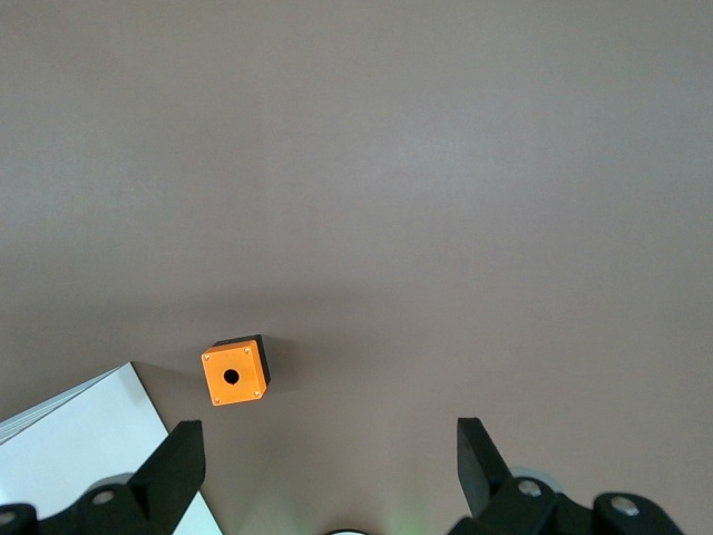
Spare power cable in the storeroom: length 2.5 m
What is the distance between the camera and the spot seen at (79, 447)? No need to be exact.
50 cm
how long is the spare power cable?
2.5 m
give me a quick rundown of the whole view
A mostly bare grey-beige surface fills the frame, with a small orange and black block left of centre. A white, flat-faced object with a pointed corner sits at the lower left. Black gripper fingers reach in from both bottom corners.
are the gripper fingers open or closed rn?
They're open, with a wide gap between them.
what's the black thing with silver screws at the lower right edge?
One of the gripper's fingers
Depth comparison between the point at (648, 515) and the point at (181, 260): which is farther?
The point at (181, 260)
